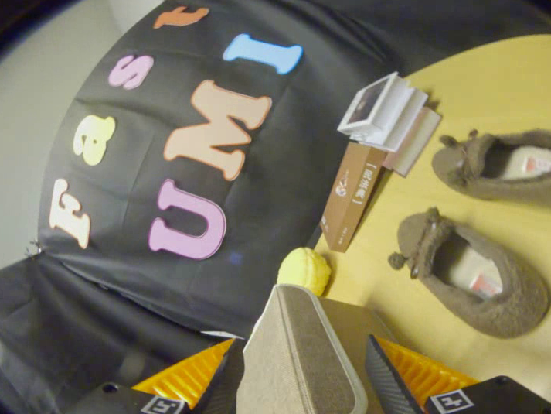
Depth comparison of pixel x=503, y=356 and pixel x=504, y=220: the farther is pixel x=504, y=220.
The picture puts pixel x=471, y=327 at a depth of 16.9 cm.
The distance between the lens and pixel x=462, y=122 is 33.9 cm.
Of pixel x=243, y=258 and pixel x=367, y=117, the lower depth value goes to pixel x=367, y=117.
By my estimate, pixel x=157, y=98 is 84.7 cm from the camera.
